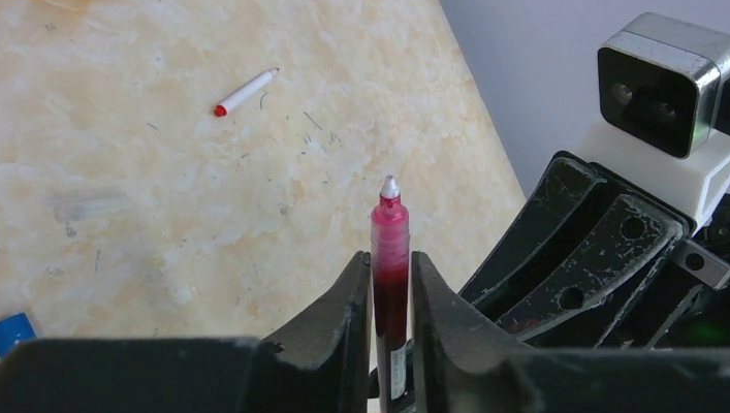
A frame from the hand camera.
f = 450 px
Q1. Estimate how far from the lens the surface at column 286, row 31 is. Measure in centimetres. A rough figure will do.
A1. 44 cm

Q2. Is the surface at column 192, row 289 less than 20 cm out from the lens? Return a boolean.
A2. false

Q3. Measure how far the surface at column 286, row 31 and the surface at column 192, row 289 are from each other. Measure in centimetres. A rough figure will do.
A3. 27 cm

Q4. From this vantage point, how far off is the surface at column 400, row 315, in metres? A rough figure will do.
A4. 0.13 m

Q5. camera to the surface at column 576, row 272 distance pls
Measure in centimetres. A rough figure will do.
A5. 16 cm

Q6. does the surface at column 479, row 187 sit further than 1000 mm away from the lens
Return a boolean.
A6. false

